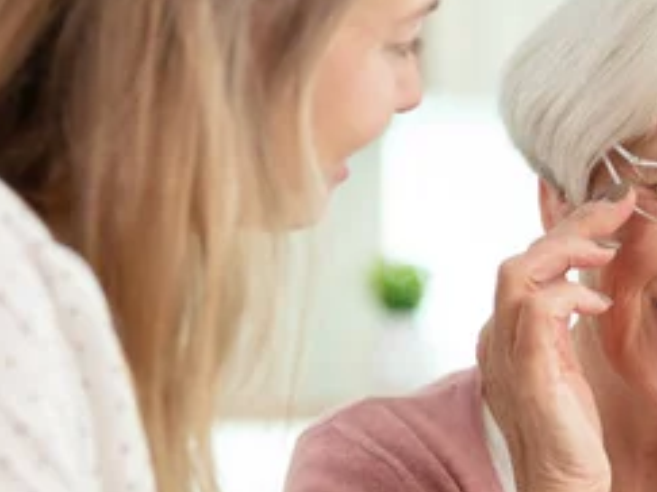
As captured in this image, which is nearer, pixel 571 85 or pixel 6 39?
pixel 6 39

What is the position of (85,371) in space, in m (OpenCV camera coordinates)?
(-0.13, 0.07, 1.16)

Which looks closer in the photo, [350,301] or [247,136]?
[247,136]

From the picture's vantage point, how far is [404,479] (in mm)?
1863

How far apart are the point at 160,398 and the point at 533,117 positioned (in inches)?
29.6

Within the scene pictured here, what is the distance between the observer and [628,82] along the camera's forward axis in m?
1.85

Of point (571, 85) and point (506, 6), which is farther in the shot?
point (506, 6)

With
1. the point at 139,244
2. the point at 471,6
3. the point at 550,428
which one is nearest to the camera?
the point at 139,244

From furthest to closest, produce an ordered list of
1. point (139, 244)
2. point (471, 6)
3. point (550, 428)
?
point (471, 6), point (550, 428), point (139, 244)

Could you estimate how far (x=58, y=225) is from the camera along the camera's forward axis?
4.13ft

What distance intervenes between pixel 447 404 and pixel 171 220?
2.47 feet

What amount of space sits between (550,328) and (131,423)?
653 mm

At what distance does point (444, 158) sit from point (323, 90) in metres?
2.37

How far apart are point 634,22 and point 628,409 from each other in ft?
1.14

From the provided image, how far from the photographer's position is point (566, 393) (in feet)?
5.79

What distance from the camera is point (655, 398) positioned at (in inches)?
74.5

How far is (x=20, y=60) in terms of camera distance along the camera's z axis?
1261mm

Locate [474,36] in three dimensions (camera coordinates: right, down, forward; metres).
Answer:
(0.23, -0.34, 3.57)

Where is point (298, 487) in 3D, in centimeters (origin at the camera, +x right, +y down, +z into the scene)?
(-3, 21, 190)

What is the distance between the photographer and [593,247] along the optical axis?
179 cm

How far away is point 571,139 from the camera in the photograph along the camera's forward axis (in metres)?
1.89

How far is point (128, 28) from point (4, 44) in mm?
72

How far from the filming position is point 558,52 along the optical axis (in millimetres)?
1910
